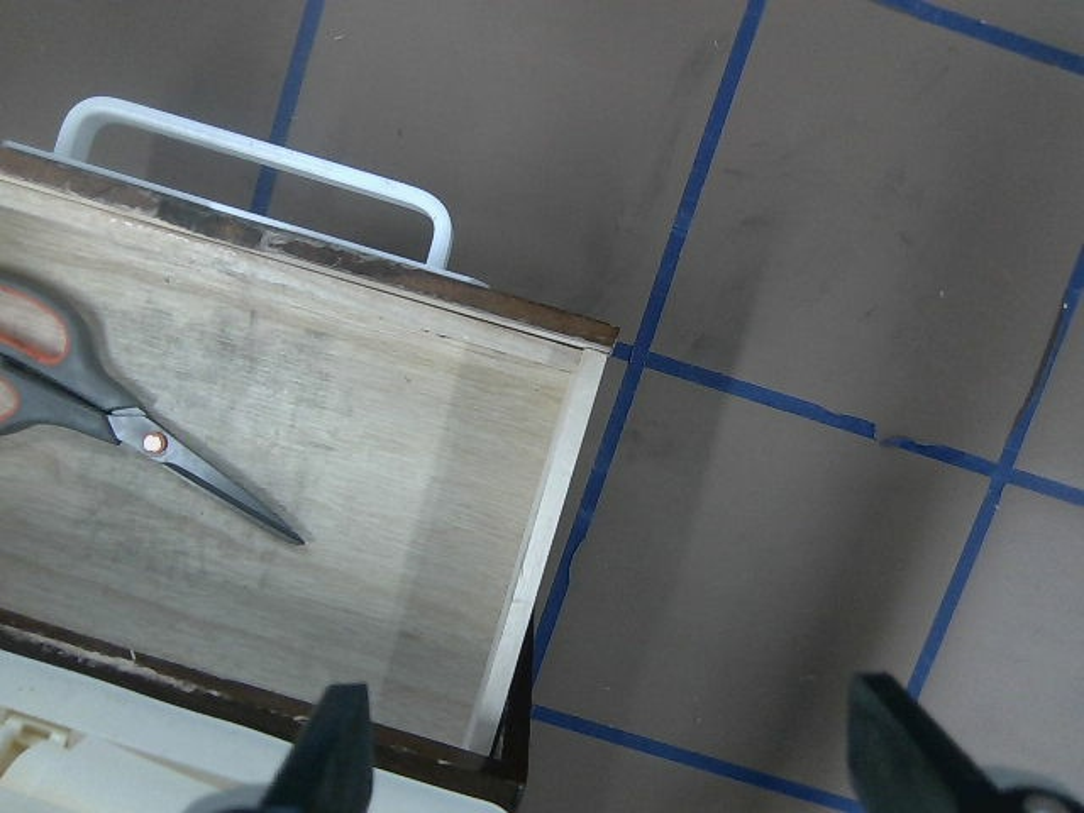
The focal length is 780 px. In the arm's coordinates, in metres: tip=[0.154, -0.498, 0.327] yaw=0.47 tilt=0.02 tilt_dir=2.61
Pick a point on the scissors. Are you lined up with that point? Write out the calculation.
Scissors: at (55, 380)
Spot straight below the gripper: (573, 462)
Gap right in the image ≈ -0.239 m
Gap up in the image ≈ 0.060 m
Image right, in the arm's axes = (cos(yaw), sin(yaw)) = (cos(0.47), sin(0.47)) = (0.892, 0.453)
Image up, in the arm's axes = (-sin(yaw), cos(yaw)) = (-0.453, 0.892)
Move = gap right × image right + gap up × image up = -0.239 × (0.892, 0.453) + 0.060 × (-0.453, 0.892) = (-0.240, -0.055) m
Target = tip + move = (0.154, -0.498) + (-0.240, -0.055) = (-0.086, -0.553) m
Distance to move = √((-0.240)² + (-0.055)²) = 0.246 m
Lined up (within 0.02 m)? 0.246 ≥ 0.02, so no
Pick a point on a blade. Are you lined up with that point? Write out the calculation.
Blade: at (132, 427)
Spot straight below the gripper: (573, 462)
Gap right in the image ≈ -0.206 m
Gap up in the image ≈ 0.038 m
Image right, in the arm's axes = (cos(yaw), sin(yaw)) = (cos(0.47), sin(0.47)) = (0.892, 0.453)
Image up, in the arm's axes = (-sin(yaw), cos(yaw)) = (-0.453, 0.892)
Move = gap right × image right + gap up × image up = -0.206 × (0.892, 0.453) + 0.038 × (-0.453, 0.892) = (-0.201, -0.059) m
Target = tip + move = (0.154, -0.498) + (-0.201, -0.059) = (-0.047, -0.557) m
Distance to move = √((-0.201)² + (-0.059)²) = 0.209 m
Lined up (within 0.02 m)? 0.209 ≥ 0.02, so no
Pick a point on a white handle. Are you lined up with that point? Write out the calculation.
White handle: at (99, 110)
Spot straight below the gripper: (573, 462)
Gap right in the image ≈ -0.198 m
Gap up in the image ≈ 0.173 m
Image right, in the arm's axes = (cos(yaw), sin(yaw)) = (cos(0.47), sin(0.47)) = (0.892, 0.453)
Image up, in the arm's axes = (-sin(yaw), cos(yaw)) = (-0.453, 0.892)
Move = gap right × image right + gap up × image up = -0.198 × (0.892, 0.453) + 0.173 × (-0.453, 0.892) = (-0.255, 0.065) m
Target = tip + move = (0.154, -0.498) + (-0.255, 0.065) = (-0.101, -0.433) m
Distance to move = √((-0.255)² + 0.065²) = 0.263 m
Lined up (within 0.02 m)? 0.263 ≥ 0.02, so no
